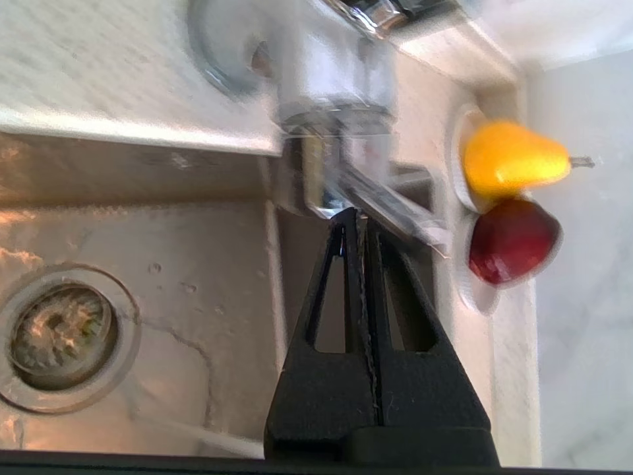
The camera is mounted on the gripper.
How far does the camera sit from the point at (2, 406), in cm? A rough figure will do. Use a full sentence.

The range from the camera to the point at (2, 406) is 31 centimeters.

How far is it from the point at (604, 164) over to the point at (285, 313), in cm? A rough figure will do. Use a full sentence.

From the point at (604, 164) to the point at (285, 313) it is 37 centimeters.

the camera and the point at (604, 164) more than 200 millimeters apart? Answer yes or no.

Yes

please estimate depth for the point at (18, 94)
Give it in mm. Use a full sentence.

Relative to the camera, the point at (18, 94) sits at a depth of 133 millimeters.

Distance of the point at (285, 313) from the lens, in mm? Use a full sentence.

Relative to the camera, the point at (285, 313) sits at a depth of 509 millimeters.

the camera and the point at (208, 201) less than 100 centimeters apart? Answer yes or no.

Yes

